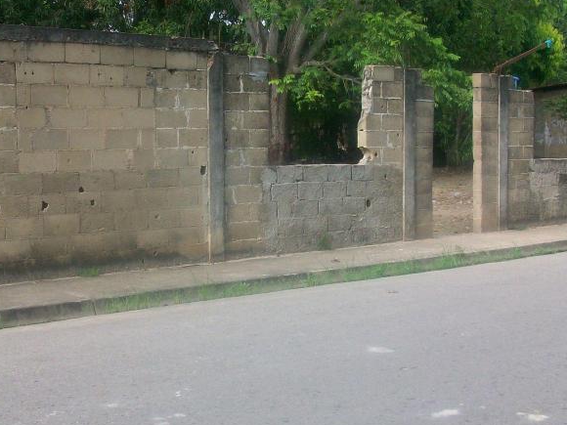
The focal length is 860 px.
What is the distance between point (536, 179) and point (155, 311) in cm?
861

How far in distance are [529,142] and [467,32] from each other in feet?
37.4

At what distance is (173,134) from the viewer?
1037cm

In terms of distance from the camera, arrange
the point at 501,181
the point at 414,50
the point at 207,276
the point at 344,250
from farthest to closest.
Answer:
the point at 414,50, the point at 501,181, the point at 344,250, the point at 207,276

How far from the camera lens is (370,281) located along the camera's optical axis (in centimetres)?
985

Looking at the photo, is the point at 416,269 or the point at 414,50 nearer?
the point at 416,269

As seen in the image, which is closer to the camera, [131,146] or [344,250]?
[131,146]

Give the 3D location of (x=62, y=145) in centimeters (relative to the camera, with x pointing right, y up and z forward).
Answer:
(-248, 76, 957)

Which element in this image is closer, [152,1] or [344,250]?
[344,250]

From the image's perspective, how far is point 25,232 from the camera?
9419 millimetres

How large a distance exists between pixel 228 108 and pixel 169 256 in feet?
6.53

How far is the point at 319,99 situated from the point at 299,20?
4783 mm

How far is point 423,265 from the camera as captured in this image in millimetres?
11068

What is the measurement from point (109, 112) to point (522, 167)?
24.9 ft

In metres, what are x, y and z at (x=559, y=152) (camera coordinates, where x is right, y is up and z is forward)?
(9.68, 2.09, 29.95)

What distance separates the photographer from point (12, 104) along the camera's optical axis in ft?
30.1

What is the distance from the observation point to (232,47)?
22466 millimetres

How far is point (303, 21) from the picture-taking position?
19.2m

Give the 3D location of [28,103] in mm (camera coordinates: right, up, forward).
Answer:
(-2766, 1190, 9273)

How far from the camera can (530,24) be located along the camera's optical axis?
2870cm

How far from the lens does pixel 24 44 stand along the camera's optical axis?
30.1 ft

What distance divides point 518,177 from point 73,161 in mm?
7904

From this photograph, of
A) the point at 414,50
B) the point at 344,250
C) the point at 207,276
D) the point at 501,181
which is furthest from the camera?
the point at 414,50
